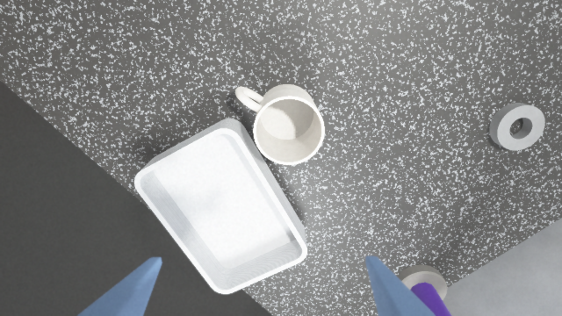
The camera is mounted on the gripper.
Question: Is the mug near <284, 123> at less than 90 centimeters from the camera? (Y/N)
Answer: Y

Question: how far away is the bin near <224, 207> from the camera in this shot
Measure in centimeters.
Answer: about 53.1 centimeters

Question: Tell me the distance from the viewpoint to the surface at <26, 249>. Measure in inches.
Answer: about 66.2 inches

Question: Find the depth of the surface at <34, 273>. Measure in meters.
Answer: about 1.733 meters

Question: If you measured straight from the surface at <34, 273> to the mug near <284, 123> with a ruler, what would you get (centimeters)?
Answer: about 192.0 centimeters

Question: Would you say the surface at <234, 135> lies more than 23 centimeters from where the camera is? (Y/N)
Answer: Y

